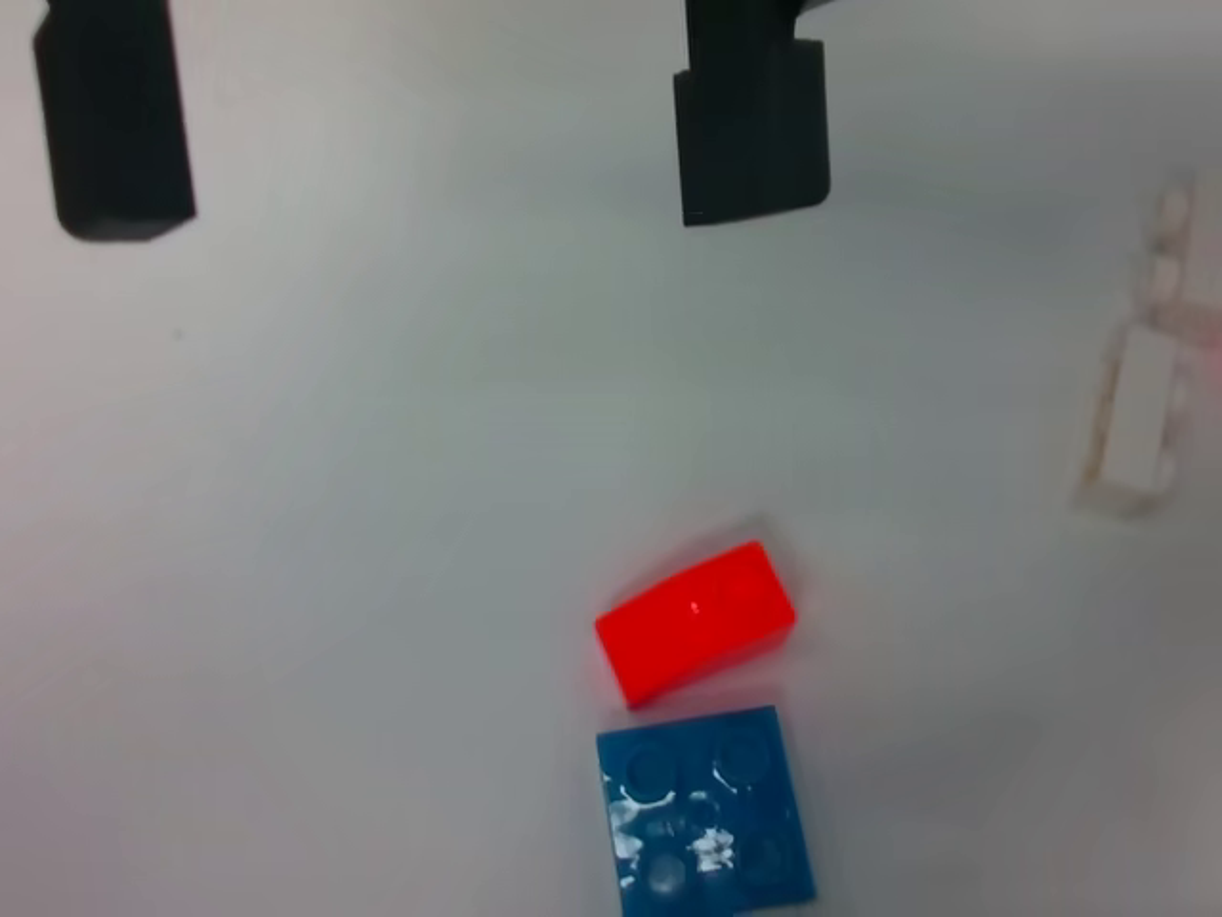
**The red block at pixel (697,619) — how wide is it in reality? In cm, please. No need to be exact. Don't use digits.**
two centimetres

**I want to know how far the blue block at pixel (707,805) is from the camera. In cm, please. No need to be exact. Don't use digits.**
nineteen centimetres

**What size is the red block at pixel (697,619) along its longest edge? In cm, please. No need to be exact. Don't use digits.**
three centimetres

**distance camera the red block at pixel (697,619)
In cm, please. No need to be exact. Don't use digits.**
nineteen centimetres

